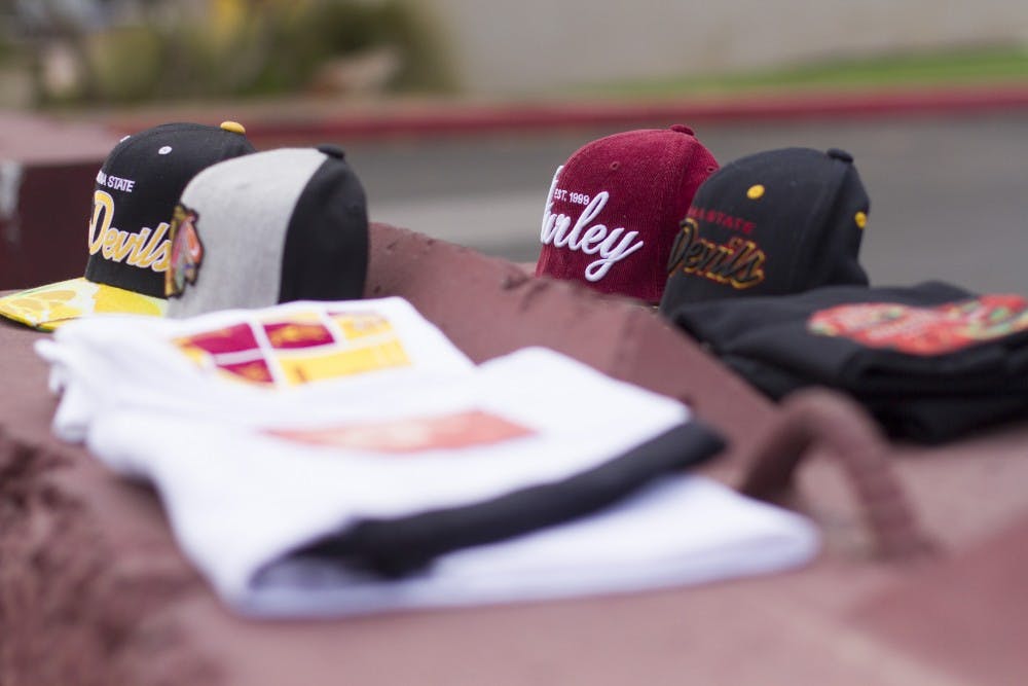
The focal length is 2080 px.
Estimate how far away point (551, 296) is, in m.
1.551
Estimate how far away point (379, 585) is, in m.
1.248
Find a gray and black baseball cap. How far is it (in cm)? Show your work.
Position in the image: (269, 233)
Edge pixels: (169, 266), (364, 201)
Size in the image = √((364 - 169)² + (266 - 201)²) = 206 px
Physical size ≈ 16.8 cm
Depth = focal length × physical size / size in the image = 2080 × 16.8 / 206 = 169.6 cm
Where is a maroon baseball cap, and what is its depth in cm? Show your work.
Position in the image: (622, 209)
Edge pixels: (566, 277), (688, 127)
Size in the image = √((688 - 566)² + (277 - 127)²) = 193 px
Physical size ≈ 17.7 cm
Depth = focal length × physical size / size in the image = 2080 × 17.7 / 193 = 190.8 cm
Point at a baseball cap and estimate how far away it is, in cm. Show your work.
Position in the image: (771, 227)
Edge pixels: (668, 271), (864, 188)
Size in the image = √((864 - 668)² + (271 - 188)²) = 213 px
Physical size ≈ 17.5 cm
Depth = focal length × physical size / size in the image = 2080 × 17.5 / 213 = 170.9 cm
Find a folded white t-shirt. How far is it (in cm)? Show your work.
Position in the image: (427, 472)
Edge pixels: (93, 452), (812, 529)
Size in the image = √((812 - 93)² + (529 - 452)²) = 723 px
Physical size ≈ 45.1 cm
Depth = focal length × physical size / size in the image = 2080 × 45.1 / 723 = 129.7 cm
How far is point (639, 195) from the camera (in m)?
1.896
